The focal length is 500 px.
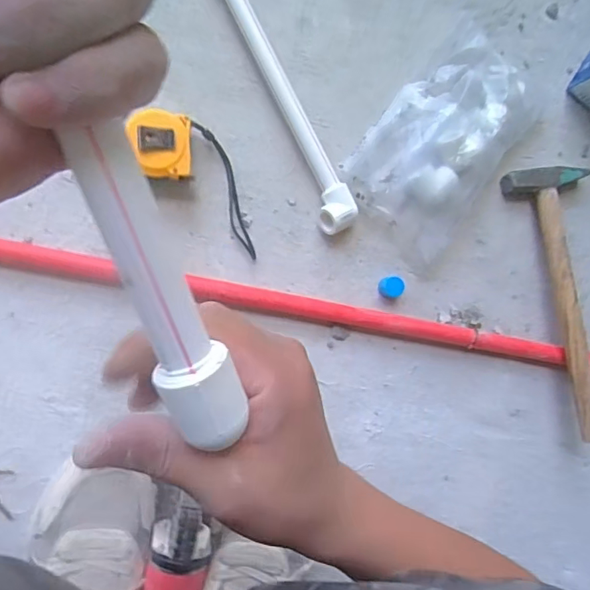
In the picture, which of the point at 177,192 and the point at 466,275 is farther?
the point at 466,275

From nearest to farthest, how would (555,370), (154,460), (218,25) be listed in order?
(154,460) < (218,25) < (555,370)

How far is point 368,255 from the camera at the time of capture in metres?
0.552

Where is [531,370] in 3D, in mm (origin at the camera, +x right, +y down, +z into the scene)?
(275, 88, 579)

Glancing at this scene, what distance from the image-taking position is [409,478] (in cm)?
55.4

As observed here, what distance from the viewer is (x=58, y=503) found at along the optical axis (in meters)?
0.435

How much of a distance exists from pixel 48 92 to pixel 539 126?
0.593 meters

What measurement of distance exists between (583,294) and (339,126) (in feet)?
1.178

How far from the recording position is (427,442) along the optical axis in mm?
561

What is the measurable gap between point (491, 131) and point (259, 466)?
1.499 feet

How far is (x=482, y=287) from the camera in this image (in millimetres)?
579

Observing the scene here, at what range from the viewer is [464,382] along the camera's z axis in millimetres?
566

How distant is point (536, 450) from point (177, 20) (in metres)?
0.621

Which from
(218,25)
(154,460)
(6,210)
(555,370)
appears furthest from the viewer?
(555,370)

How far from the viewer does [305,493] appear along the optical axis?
9.06 inches

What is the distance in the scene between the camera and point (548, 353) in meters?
0.567

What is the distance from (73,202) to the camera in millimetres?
485

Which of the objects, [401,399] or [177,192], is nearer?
[177,192]

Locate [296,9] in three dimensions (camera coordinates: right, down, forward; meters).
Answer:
(0.001, -0.306, 0.537)

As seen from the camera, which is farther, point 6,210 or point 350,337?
point 350,337

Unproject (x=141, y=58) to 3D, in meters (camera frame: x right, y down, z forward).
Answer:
(-0.042, -0.065, 0.136)

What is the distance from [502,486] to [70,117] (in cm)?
59.8

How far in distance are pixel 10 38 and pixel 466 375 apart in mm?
540
